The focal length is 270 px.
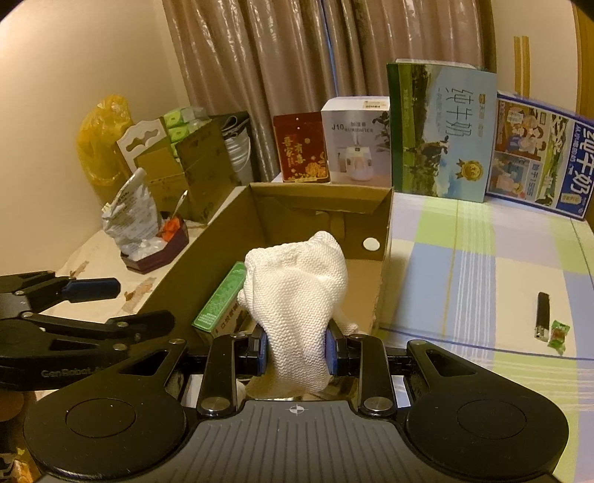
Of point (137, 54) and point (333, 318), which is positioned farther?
point (137, 54)

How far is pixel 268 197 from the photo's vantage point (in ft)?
1.34

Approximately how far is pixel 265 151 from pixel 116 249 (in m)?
1.03

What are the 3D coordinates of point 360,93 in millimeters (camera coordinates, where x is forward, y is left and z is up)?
(1216, -332, 835)

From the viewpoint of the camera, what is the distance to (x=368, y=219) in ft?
1.21

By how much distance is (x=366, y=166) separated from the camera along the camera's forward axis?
538 mm

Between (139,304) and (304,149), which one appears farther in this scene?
(139,304)

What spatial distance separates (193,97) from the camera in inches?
62.42

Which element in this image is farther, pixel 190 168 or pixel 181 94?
pixel 181 94

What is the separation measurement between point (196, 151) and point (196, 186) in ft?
0.52

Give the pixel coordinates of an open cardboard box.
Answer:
(381, 262)

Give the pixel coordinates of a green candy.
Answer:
(558, 331)

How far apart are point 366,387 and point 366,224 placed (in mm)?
333

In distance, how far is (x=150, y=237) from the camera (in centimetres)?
102.6

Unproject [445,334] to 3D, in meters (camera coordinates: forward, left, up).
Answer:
(0.307, -0.190, -0.098)

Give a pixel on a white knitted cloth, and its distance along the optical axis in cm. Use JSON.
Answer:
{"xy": [297, 286], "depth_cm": 13.2}

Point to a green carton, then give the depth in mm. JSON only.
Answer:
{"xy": [219, 301], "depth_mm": 334}

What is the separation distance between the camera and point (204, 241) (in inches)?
13.07

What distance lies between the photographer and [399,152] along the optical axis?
488mm

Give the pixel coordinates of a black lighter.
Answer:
(542, 313)

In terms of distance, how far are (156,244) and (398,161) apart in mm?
899

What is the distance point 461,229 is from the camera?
17.22 inches
